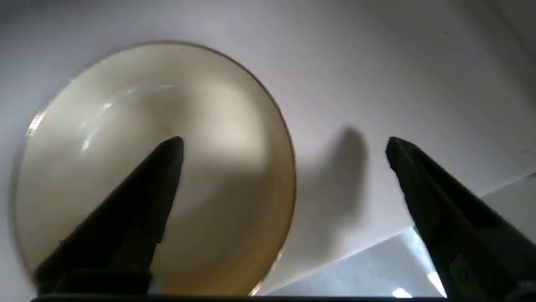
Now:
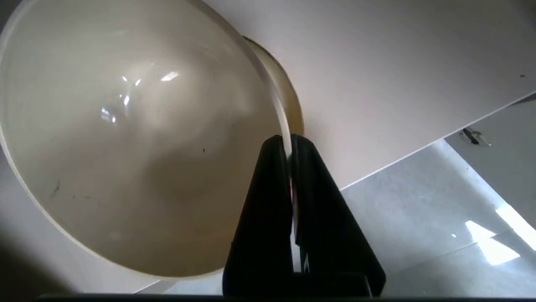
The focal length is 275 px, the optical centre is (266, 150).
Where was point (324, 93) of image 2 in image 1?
[312, 138]
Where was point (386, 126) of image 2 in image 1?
[381, 184]
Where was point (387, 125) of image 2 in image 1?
[382, 183]
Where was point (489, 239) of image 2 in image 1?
out of view
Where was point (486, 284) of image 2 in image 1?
out of view
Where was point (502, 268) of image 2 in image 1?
out of view
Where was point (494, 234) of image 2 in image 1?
out of view
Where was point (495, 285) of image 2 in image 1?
out of view
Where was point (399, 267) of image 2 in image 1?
out of view
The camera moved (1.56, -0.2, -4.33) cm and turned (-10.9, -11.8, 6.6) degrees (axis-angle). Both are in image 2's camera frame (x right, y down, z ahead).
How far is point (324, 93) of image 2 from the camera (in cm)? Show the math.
In image 1: (312, 138)
Lens distortion: small
With the camera's turn undone = (312, 138) rotated by (10.9, 11.8, -6.6) degrees = (371, 73)
Shift in x = 371 - 324 = 47 px
Pixels from centre = 371 - 266 = 105 px
Depth = (focal length * move right - pixels from centre * move ahead) / shift = (275 * 1.56 - 105 * (-4.33)) / 47 = (429 - (-454.65)) / 47 = 883.65 / 47 = 18.8 cm
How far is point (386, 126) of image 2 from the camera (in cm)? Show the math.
In image 1: (381, 184)
Lens distortion: small
With the camera's turn undone = (381, 184) rotated by (10.9, 11.8, -6.6) degrees = (455, 114)
Shift in x = 455 - 386 = 69 px
Pixels from centre = 455 - 266 = 189 px
Depth = (focal length * move right - pixels from centre * move ahead) / shift = (275 * 1.56 - 189 * (-4.33)) / 69 = (429 - (-818.37)) / 69 = 1247.37 / 69 = 18.1 cm
